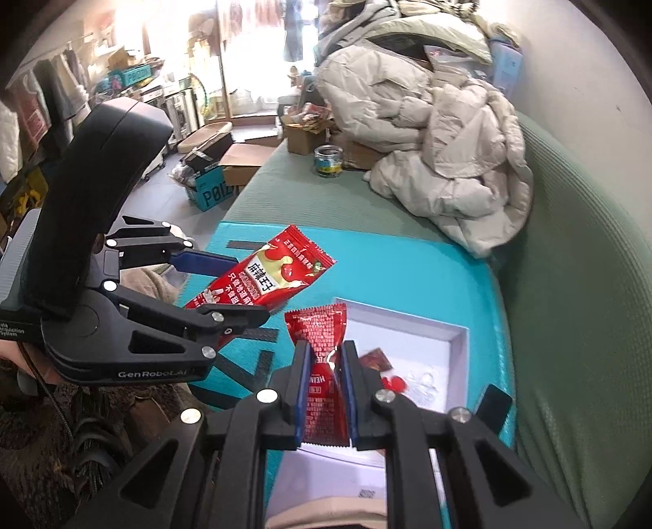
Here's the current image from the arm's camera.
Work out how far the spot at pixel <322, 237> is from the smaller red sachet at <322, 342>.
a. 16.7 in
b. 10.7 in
a.
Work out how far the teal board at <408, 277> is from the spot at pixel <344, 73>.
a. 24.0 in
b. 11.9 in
a.
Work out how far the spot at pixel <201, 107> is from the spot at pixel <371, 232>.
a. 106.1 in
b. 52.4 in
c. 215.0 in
a.
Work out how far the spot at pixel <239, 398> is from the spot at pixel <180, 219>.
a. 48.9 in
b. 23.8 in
a.
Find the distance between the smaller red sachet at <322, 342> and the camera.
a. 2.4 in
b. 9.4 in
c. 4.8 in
c.
